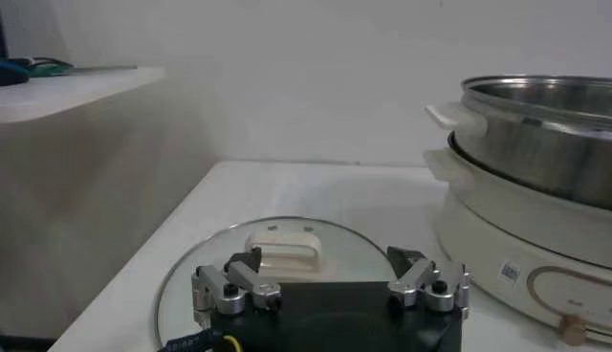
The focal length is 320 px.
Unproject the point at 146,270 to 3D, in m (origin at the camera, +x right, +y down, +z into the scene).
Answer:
(-0.212, 0.119, 0.407)

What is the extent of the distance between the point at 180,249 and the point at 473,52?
0.624 meters

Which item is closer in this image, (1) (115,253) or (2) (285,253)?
(2) (285,253)

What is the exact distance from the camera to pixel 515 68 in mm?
603

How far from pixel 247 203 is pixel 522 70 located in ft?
1.919

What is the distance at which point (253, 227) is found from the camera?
1.598 ft

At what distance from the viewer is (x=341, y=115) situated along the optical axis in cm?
66.8

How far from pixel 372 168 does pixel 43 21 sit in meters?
0.748

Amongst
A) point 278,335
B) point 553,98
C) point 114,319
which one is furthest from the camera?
point 553,98

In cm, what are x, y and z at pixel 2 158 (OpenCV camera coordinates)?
(-75.8, -5.1, 77.0)

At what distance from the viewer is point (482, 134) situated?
32.4cm

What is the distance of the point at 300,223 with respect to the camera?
19.33 inches

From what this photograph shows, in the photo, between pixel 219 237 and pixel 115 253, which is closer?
pixel 219 237

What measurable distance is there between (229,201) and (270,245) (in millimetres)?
217

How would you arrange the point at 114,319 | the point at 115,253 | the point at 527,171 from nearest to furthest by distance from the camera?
the point at 527,171 → the point at 114,319 → the point at 115,253

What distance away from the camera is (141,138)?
2.380ft

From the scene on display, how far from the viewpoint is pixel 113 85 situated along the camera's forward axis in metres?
0.432

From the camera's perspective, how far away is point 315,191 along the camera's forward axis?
1.953ft

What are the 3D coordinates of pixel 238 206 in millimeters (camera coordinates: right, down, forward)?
(-123, 47, 549)

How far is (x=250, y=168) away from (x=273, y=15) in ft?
1.019

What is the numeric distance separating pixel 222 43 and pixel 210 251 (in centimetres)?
42.0

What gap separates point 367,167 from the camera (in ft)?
2.288
